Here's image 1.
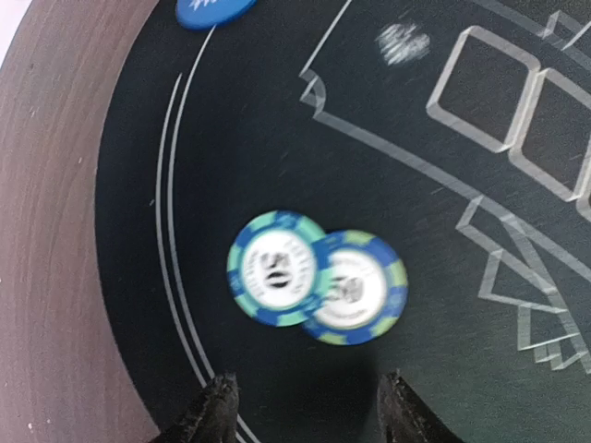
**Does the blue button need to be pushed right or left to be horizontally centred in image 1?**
right

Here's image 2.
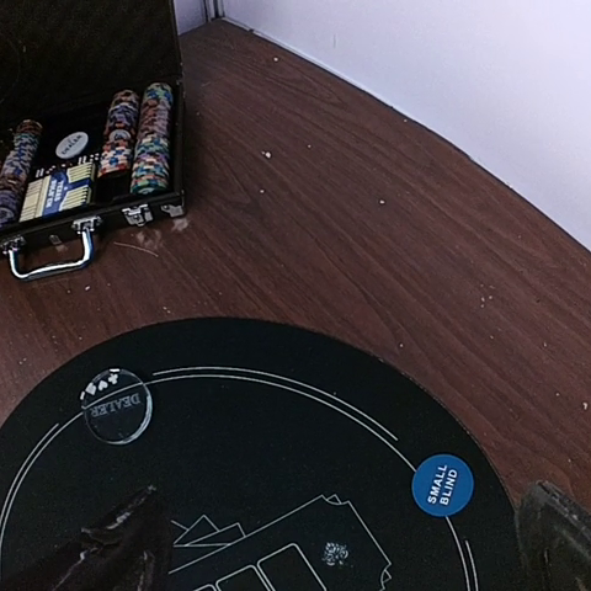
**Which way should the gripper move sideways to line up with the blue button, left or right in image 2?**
right

